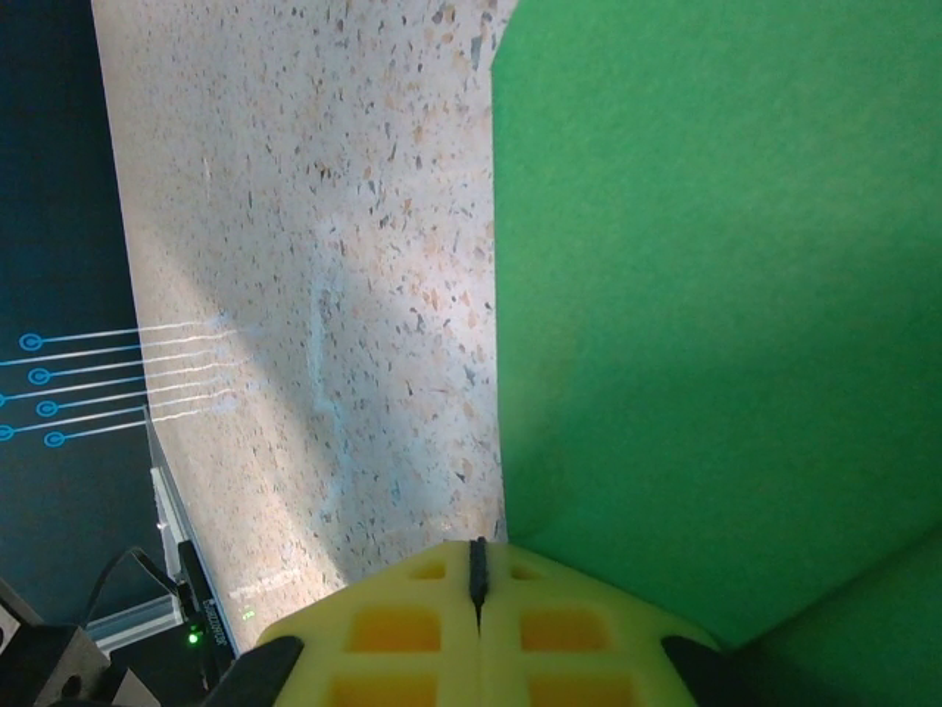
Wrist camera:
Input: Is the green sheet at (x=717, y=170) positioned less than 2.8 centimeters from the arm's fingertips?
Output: Nope
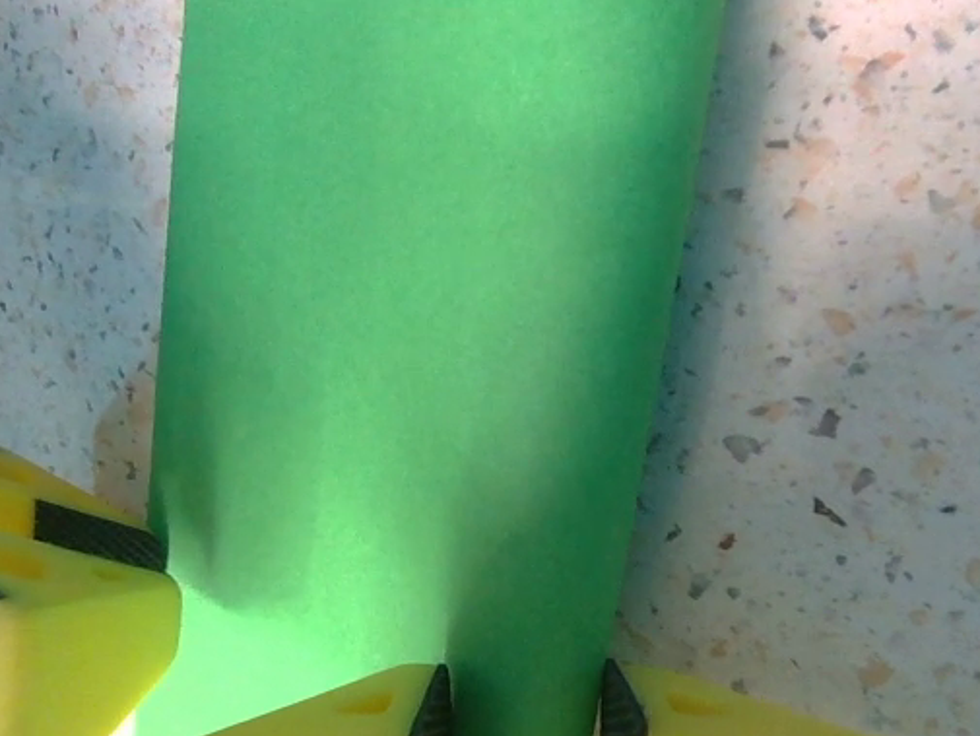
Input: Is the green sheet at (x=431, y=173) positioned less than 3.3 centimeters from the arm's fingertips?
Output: Nope
